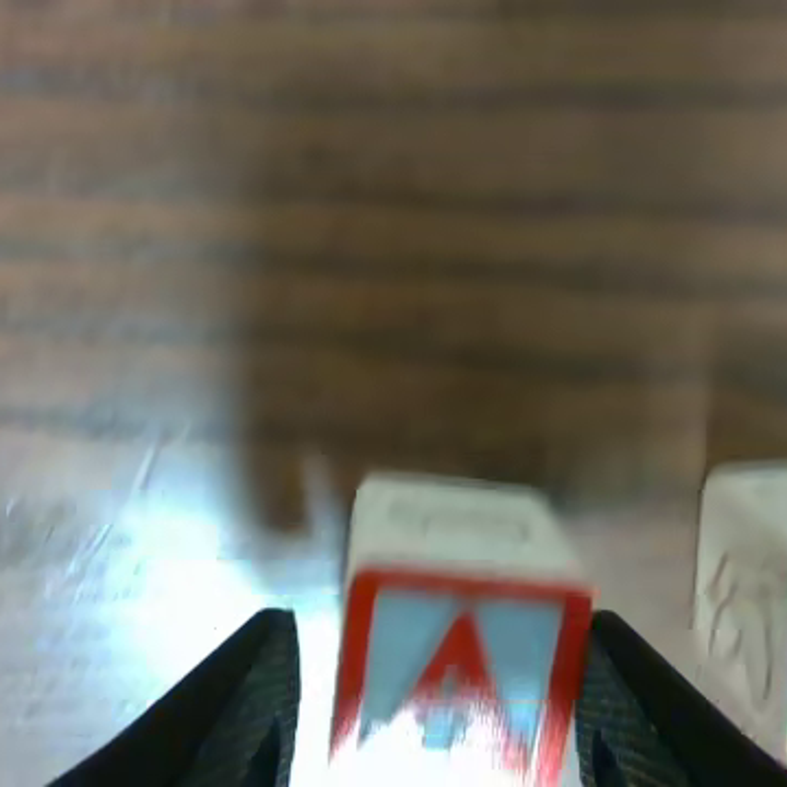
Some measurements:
distance from camera to the block at (462,654)? Give it in inches. Just the number.
3
